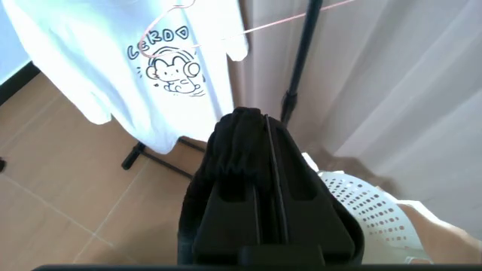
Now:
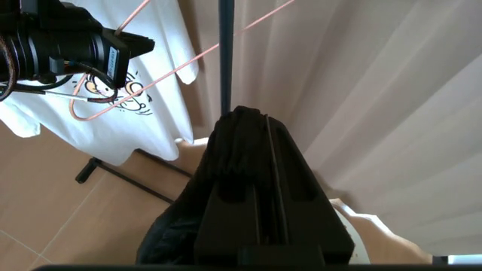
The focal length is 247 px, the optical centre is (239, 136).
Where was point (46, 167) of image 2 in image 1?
[93, 155]
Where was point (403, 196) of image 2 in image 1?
[453, 178]
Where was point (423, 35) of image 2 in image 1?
out of view
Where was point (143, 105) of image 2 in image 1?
[198, 86]
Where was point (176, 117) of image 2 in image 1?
[221, 100]
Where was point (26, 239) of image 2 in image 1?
[81, 220]
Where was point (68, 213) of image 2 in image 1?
[116, 197]
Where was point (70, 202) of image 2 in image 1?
[117, 187]
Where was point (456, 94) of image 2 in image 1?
out of view
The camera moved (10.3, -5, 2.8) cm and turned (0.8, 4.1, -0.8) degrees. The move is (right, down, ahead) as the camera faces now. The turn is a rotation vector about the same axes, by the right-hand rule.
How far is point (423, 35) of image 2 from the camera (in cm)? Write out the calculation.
Same point in image 1: out of view, so can't triangulate
Estimated depth ≈ 45.1 cm
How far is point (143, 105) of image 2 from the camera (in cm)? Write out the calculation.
Same point in image 1: (198, 86)
Lens distortion: small
Corrected for the turn = (198, 86) rotated by (-0.8, -4.1, 0.8) degrees = (180, 88)
Disparity in x = 180 − 143 = 37 px
Pixels from centre = 180 − 239 = -59 px
Depth = (focal length × move right − pixels from centre × move ahead) ÷ disparity = (247 × 10.3 − (-59) × 2.8) ÷ 37 = (2544.1 − (-165.2)) ÷ 37 = 2709.3 ÷ 37 = 73.2 cm
